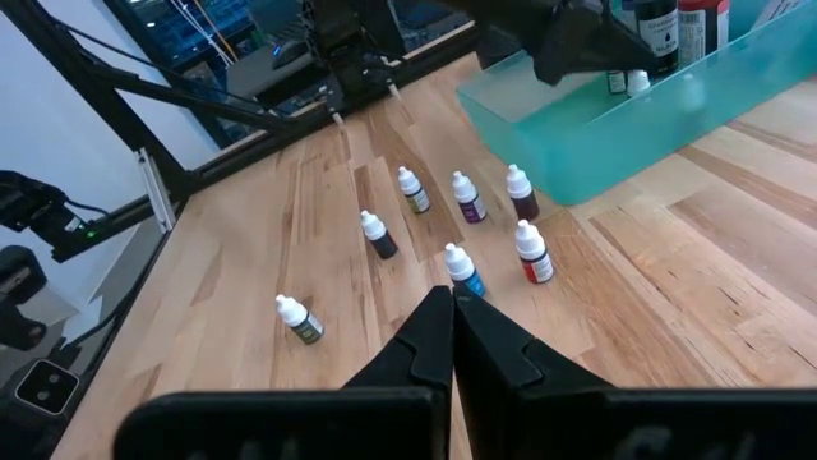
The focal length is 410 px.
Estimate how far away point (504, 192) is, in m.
0.378
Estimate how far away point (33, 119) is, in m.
2.078
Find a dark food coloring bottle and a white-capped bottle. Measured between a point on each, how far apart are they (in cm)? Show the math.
Dark food coloring bottle: pixel (378, 237), depth ≈ 36.3 cm
White-capped bottle: pixel (531, 249), depth ≈ 26.9 cm
Offset across the image ≈ 10.8 cm
Depth offset = 36.3 - 26.9 = 9.4 cm
Distance = √(offset across the image² + depth offset²) = √(10.8² + 9.4²) = 14.3 cm
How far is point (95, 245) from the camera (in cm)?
69.5
